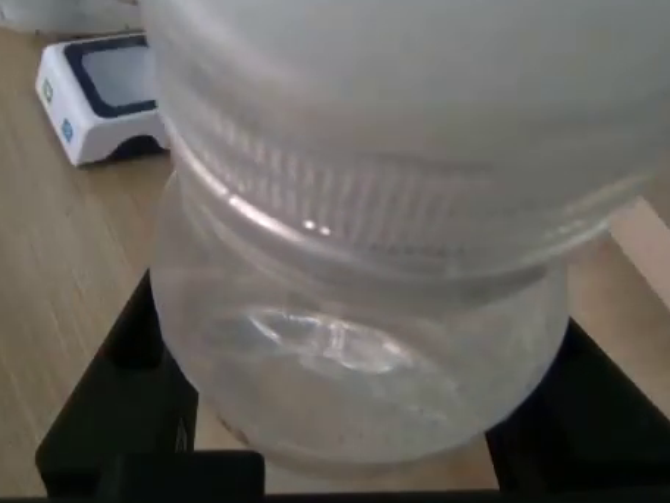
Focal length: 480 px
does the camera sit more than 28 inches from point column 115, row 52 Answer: No
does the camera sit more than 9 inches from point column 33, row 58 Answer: Yes
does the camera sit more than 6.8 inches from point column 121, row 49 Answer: Yes
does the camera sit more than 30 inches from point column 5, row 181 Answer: No
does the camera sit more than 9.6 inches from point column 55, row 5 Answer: Yes
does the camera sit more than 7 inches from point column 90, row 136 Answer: Yes
